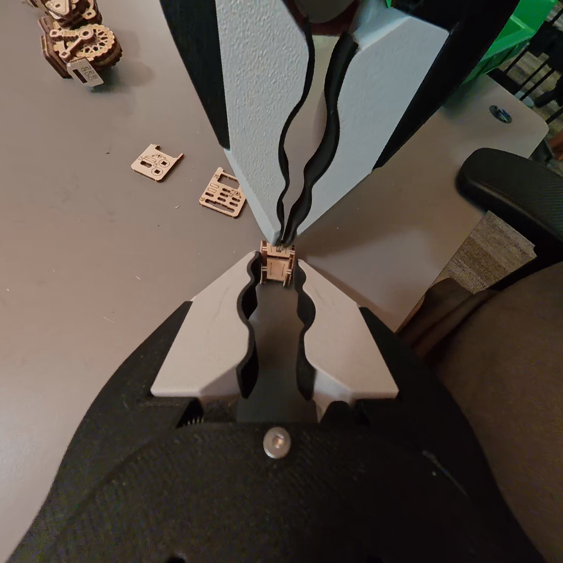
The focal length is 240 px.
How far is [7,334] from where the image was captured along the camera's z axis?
116mm

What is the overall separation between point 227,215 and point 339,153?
3.84 inches

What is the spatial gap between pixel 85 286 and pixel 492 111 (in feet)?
1.629

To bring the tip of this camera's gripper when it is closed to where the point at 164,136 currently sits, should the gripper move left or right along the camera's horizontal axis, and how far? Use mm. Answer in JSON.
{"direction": "left", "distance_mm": 90}

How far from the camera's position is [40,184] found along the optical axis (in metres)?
0.146

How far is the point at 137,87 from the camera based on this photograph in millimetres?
193

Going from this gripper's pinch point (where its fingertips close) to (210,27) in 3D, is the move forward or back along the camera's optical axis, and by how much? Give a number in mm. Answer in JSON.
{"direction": "back", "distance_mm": 91}

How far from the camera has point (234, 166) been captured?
94 millimetres

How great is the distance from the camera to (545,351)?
0.150 m

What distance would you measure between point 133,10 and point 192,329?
33.2cm

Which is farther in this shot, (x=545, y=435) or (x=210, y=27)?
(x=545, y=435)

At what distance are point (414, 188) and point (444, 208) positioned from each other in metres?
0.034

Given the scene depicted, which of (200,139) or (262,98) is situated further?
(200,139)

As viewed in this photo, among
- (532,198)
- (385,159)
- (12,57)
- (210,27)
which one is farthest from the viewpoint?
(532,198)

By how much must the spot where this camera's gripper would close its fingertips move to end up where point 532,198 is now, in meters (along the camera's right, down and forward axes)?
(0.229, -0.061, 0.063)

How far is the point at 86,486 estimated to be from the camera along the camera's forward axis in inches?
1.84

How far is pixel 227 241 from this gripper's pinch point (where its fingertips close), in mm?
40

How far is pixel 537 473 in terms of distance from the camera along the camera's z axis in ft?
0.371

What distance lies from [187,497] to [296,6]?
0.137 metres

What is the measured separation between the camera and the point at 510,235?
1.444 m

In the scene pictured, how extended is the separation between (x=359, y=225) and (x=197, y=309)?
0.151 m

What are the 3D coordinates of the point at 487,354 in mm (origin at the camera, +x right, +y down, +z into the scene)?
(146, 52, 168)

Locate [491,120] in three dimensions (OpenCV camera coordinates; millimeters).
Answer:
(276, -211, 310)

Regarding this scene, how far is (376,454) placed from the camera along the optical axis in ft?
0.159

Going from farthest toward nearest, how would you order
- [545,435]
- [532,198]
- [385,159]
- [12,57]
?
[532,198], [12,57], [545,435], [385,159]

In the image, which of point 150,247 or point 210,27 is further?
point 150,247

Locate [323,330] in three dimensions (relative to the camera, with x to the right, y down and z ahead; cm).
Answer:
(1.5, 1.7, 8.3)
